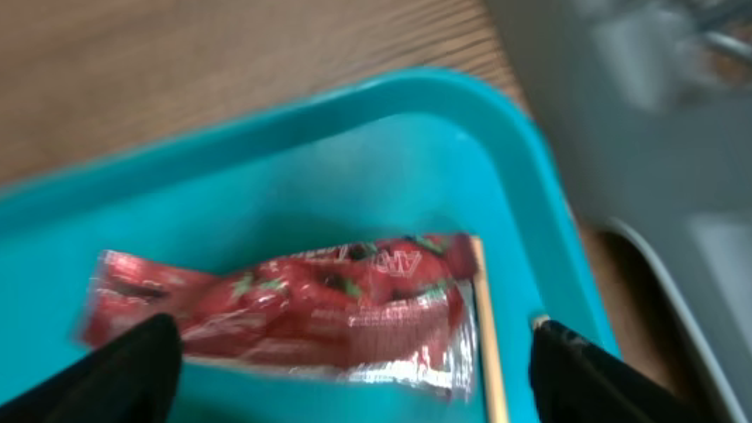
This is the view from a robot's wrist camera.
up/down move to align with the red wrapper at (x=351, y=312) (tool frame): down by 0.03 m
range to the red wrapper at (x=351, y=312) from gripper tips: 0.05 m
